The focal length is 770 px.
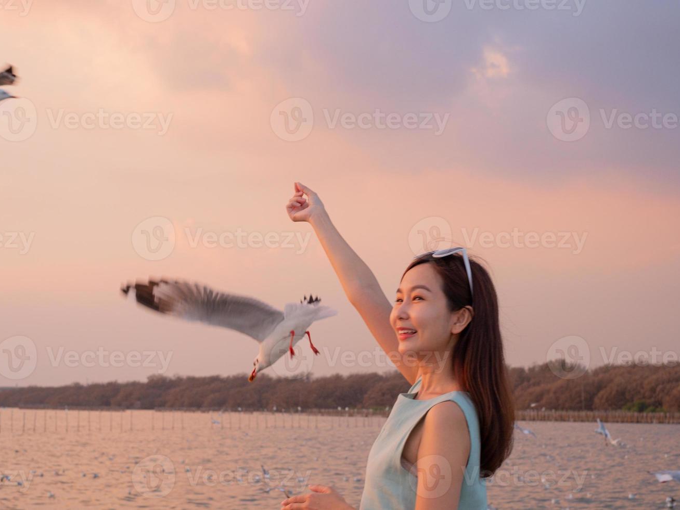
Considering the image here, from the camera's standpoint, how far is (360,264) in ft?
7.16

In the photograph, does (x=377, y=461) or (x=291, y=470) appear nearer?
(x=377, y=461)

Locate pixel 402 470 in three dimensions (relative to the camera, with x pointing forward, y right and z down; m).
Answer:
(1.58, 0.13, 0.44)

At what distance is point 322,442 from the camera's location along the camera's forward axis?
50.8 metres

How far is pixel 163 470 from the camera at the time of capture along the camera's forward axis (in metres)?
35.3

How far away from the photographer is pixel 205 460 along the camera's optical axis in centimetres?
3933

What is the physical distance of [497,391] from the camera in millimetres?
1656

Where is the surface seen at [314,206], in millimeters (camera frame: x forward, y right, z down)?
(2173, -72, -136)

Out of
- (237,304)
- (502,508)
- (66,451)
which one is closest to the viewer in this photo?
(237,304)

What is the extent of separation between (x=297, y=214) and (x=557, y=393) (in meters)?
72.9

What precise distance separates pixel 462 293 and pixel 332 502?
20.5 inches

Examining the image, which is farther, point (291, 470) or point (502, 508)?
point (291, 470)

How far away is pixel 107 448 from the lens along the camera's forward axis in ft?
165

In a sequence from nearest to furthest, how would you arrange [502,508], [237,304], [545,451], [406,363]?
[406,363] → [237,304] → [502,508] → [545,451]

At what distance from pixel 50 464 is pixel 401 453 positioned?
38.5 m

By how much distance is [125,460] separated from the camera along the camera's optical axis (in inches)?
1604

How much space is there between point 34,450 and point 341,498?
50339 millimetres

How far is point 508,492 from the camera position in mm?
27645

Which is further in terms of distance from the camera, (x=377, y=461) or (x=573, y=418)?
(x=573, y=418)

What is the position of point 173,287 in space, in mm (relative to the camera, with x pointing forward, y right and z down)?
(4750, -1024, 200)

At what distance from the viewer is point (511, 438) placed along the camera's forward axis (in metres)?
1.70

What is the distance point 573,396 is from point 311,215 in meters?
73.4

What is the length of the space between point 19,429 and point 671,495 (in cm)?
6858
